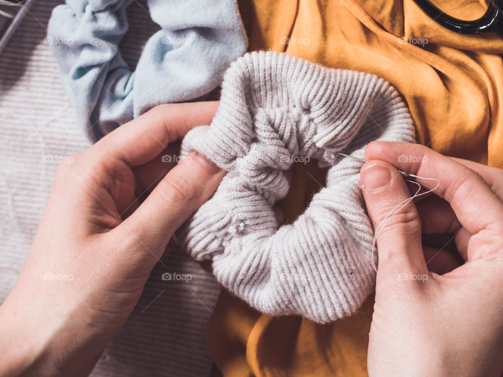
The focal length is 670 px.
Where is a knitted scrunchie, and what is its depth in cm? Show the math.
Location: (256, 179)
Edges: (280, 313), (303, 61)
Size in the image = sqrt((303 - 280)**2 + (313 - 61)**2) = 253 px
Real size ~ 10.9 cm
Depth = focal length * real size / size in the image = 670 * 10.9 / 253 = 28.9 cm
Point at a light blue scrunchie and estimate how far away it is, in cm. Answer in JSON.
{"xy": [169, 4], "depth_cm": 31.5}
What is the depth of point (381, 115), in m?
0.310
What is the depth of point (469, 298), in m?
0.261
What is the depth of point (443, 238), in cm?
32.1
